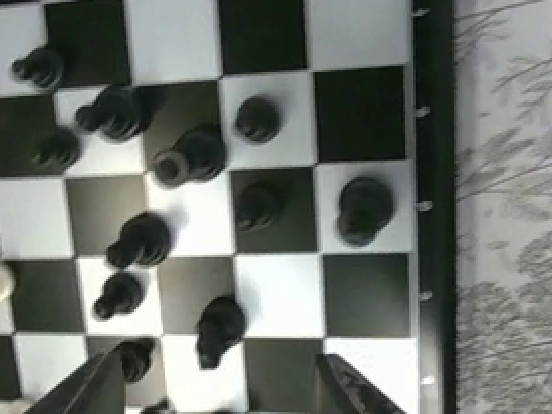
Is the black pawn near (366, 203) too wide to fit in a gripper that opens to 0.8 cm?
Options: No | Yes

Yes

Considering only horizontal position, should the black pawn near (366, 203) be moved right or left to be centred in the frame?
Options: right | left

left

